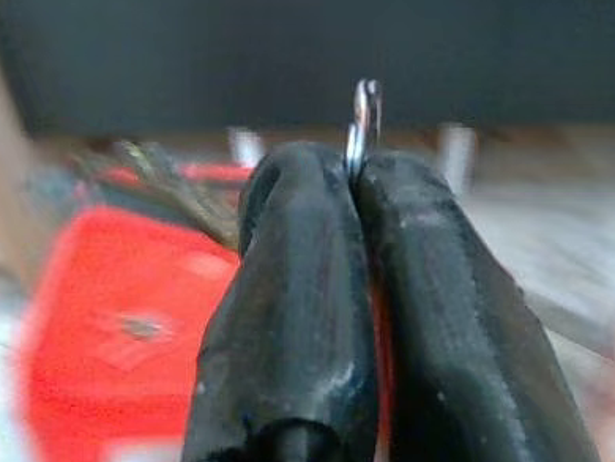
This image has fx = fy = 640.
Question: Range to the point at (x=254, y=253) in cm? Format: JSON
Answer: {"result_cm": 6.7}

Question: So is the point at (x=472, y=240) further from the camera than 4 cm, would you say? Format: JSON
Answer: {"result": true}

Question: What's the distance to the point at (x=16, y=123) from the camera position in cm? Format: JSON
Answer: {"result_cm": 103.3}

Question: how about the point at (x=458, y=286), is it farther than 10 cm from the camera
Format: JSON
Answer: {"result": false}

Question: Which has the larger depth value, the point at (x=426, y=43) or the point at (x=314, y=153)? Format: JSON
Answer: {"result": "point at (x=426, y=43)"}

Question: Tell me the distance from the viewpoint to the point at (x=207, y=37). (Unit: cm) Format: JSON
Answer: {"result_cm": 94.6}

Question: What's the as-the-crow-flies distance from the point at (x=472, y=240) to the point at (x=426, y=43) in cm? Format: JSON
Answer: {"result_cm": 94.6}

